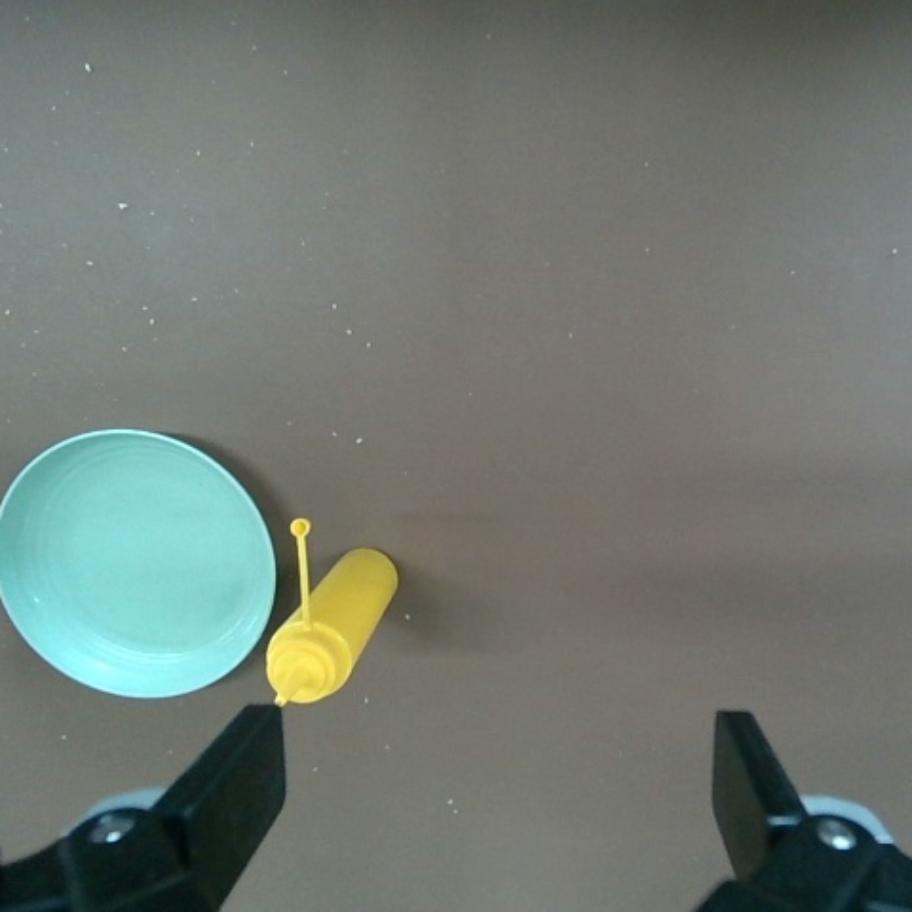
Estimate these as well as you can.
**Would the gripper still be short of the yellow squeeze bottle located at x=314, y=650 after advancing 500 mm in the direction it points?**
no

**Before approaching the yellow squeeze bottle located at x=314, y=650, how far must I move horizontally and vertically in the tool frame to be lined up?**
115 mm left / 69 mm down

